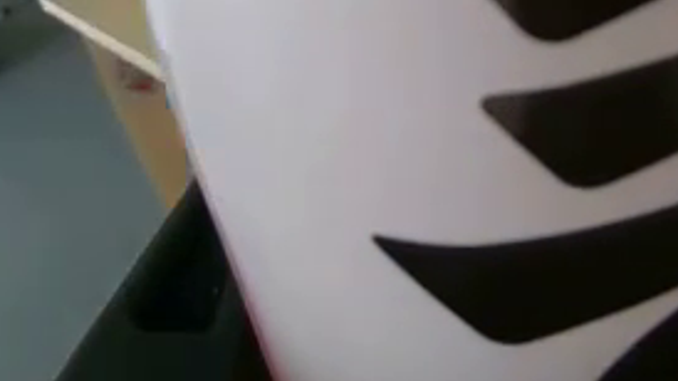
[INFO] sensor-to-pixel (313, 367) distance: 7.4 cm
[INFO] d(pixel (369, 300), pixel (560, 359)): 1.5 cm
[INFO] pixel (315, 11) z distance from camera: 5.1 cm
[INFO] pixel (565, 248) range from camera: 5.6 cm
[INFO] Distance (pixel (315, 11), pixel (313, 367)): 3.5 cm
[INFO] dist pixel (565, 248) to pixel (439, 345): 1.4 cm
